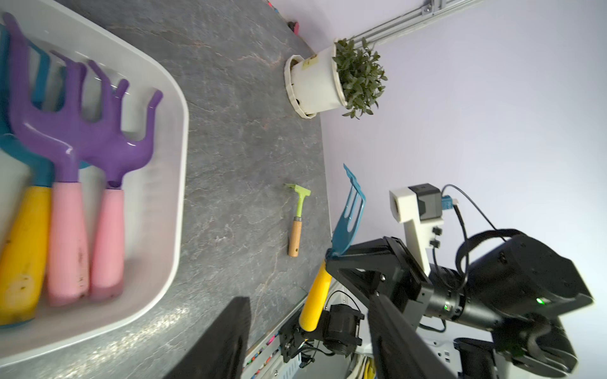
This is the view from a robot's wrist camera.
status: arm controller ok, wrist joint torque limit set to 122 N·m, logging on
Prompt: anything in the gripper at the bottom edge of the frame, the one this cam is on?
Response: No, nothing

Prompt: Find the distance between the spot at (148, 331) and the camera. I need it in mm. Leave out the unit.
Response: 251

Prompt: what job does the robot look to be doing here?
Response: Sorting toy-like garden tools into a bin

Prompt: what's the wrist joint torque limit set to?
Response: The wrist joint torque limit is set to 122 N·m.

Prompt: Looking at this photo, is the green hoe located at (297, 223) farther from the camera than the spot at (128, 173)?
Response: yep

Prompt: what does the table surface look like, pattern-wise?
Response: Grey, mottled, stone-like

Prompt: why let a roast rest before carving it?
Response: Resting helps the meat hold on to its juices when it's cut.

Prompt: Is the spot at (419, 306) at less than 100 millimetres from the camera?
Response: nope

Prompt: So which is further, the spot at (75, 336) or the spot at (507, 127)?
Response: spot at (507, 127)

